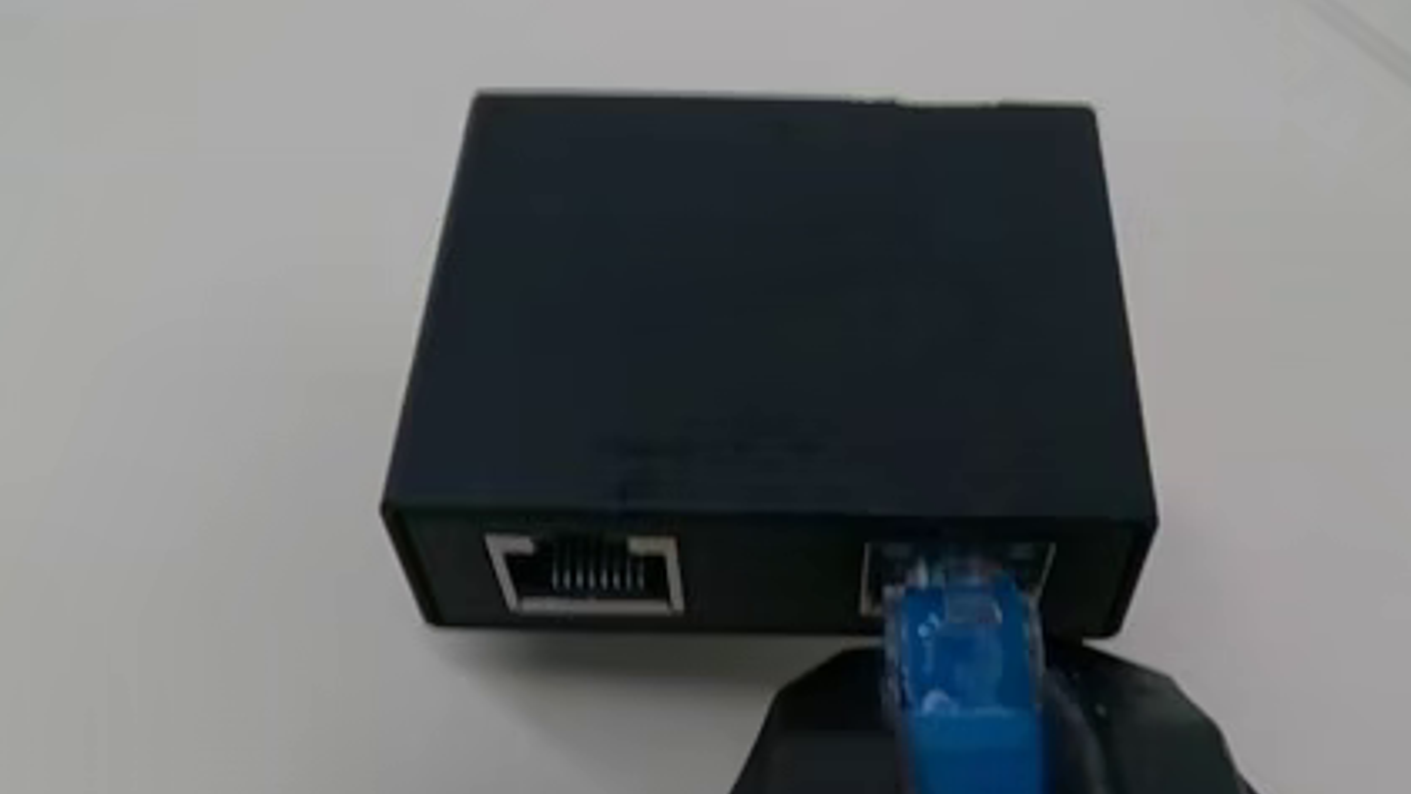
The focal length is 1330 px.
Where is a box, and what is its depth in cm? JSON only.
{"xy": [779, 319], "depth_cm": 9.6}
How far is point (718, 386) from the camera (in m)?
0.093
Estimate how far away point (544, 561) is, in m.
0.093
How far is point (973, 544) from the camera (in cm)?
8.9
